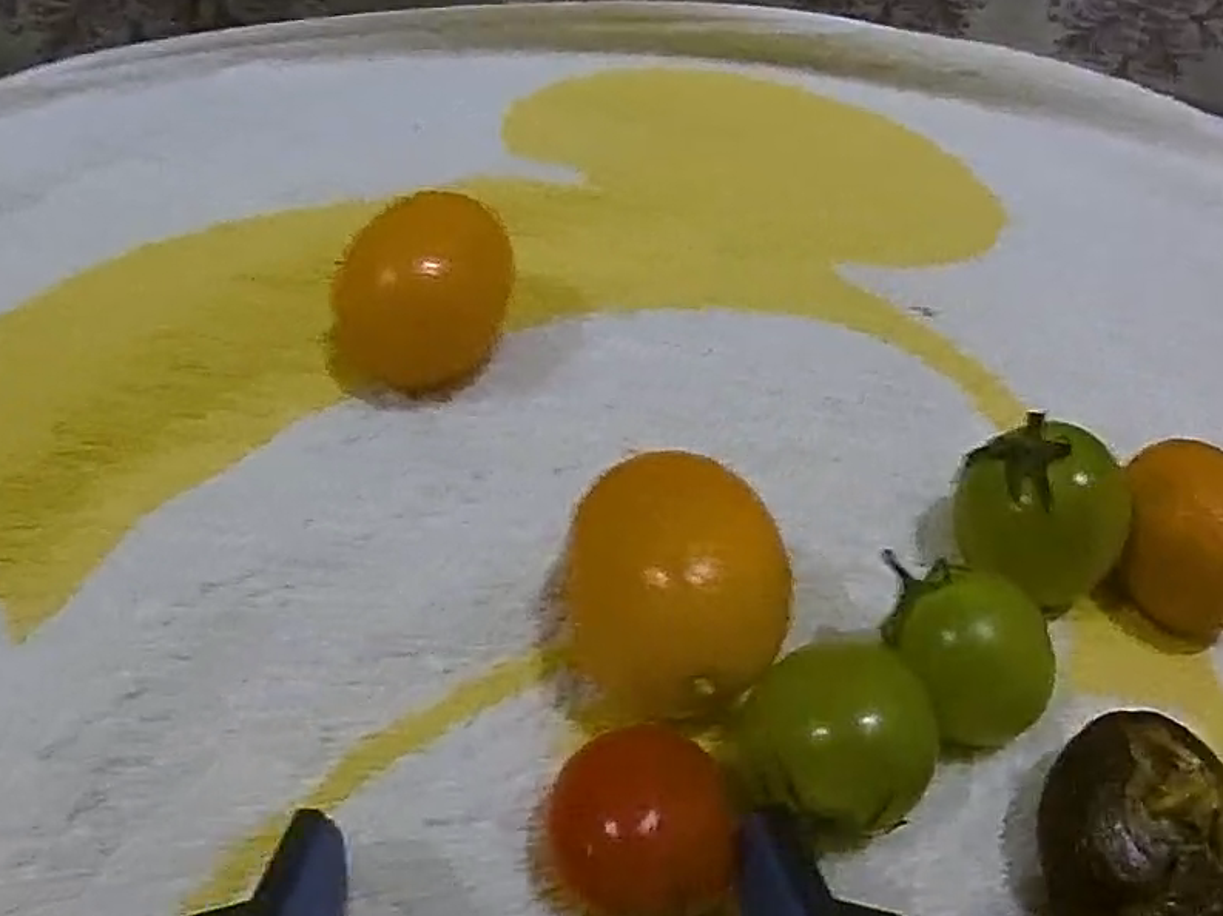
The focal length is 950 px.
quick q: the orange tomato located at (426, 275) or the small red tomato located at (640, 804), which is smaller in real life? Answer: The small red tomato
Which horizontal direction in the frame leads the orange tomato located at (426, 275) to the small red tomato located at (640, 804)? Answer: Right
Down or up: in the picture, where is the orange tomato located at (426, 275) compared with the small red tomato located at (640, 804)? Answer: Up
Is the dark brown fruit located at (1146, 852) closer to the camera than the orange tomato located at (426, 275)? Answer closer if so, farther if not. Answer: Closer
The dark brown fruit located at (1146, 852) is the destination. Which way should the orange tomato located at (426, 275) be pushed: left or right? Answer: Right
